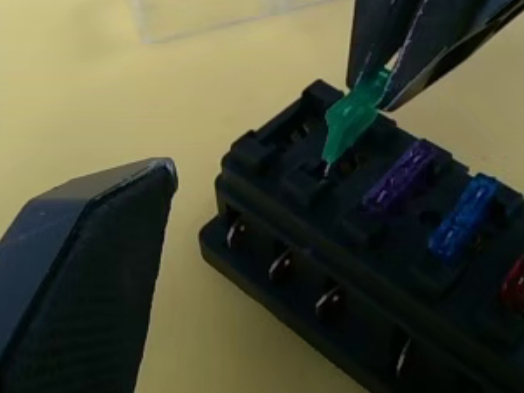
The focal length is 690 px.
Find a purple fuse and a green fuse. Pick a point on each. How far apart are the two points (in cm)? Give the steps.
Purple fuse: pixel (402, 180), depth ≈ 13.5 cm
Green fuse: pixel (351, 114), depth ≈ 13.3 cm
Offset across the image ≈ 1.6 cm
Depth offset = 13.5 - 13.3 = 0.2 cm
Straight-line distance = √(offset across the image² + depth offset²) = √(1.6² + 0.2²) = 1.6 cm
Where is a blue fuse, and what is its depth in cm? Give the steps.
Location: (453, 236)
Edge pixels: (438, 255), (493, 179)
Apparent size = √((493 - 438)² + (255 - 179)²) = 94 px
Actual size ≈ 1.9 cm
Depth = focal length × actual size / apparent size = 690 × 1.9 / 94 = 13.9 cm
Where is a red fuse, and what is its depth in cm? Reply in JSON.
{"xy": [523, 285], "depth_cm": 12.1}
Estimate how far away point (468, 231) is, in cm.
12.9
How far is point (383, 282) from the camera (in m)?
0.127
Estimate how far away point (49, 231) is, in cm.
7.1
